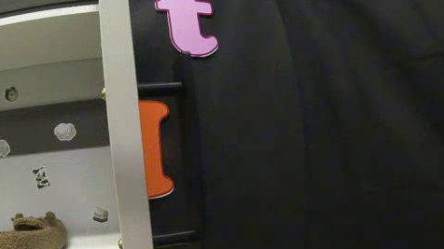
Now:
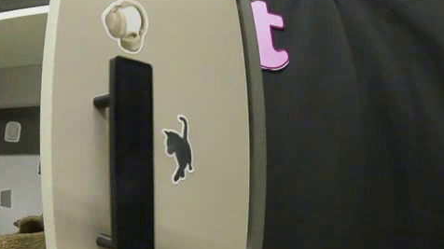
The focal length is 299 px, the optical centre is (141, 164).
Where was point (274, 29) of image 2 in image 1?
[202, 16]
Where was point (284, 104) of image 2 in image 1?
[214, 90]
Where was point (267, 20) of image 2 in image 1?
[194, 8]
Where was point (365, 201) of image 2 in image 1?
[310, 181]
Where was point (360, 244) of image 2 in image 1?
[310, 224]
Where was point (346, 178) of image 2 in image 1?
[286, 159]
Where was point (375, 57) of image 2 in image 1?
[312, 35]
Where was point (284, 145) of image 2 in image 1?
[216, 131]
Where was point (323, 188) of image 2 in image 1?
[261, 171]
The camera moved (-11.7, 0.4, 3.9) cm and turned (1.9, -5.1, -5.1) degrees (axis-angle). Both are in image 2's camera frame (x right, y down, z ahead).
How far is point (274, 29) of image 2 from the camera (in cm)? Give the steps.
In image 1: (202, 16)
Lens distortion: too large to triangulate
Depth by eye ≈ 83.7 cm
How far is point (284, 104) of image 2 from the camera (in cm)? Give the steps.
In image 1: (214, 90)
Lens distortion: too large to triangulate
Depth by eye ≈ 82.7 cm
